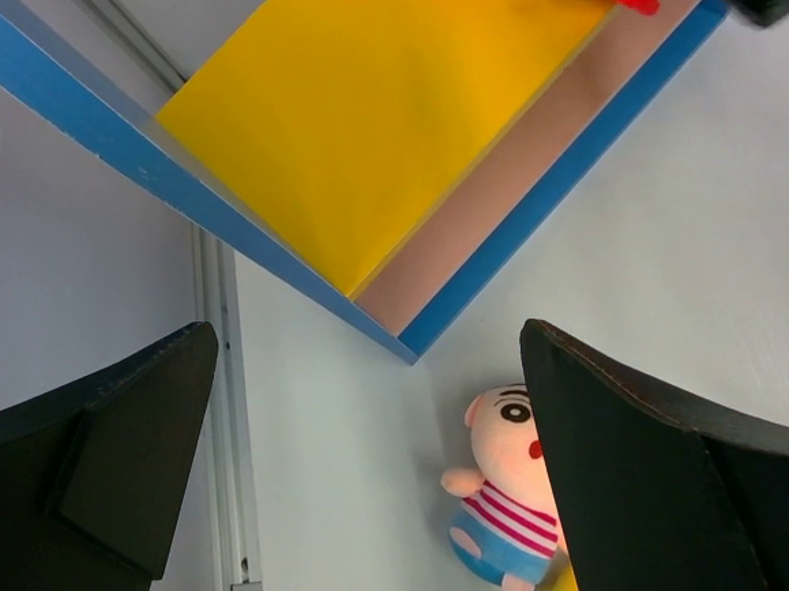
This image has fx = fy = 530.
gripper right or left of the pink-faced doll? left
Toward the pink-faced doll in the image: is the yellow top board at (365,87) moved up or down? down
Would the fingertips move past the yellow top board at (365,87) with the gripper advancing 89mm? Answer yes or no. no
